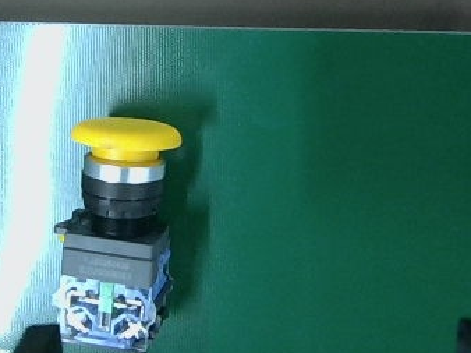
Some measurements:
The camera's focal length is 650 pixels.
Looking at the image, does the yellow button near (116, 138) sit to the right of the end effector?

No.

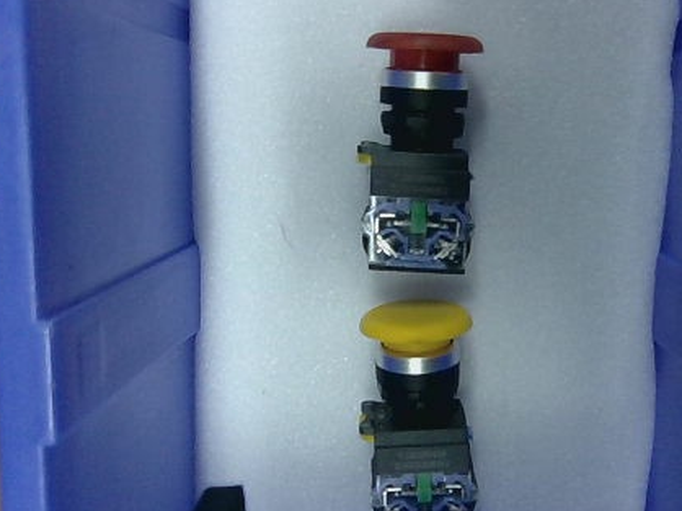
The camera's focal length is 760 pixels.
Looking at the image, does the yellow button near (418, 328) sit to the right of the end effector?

No.

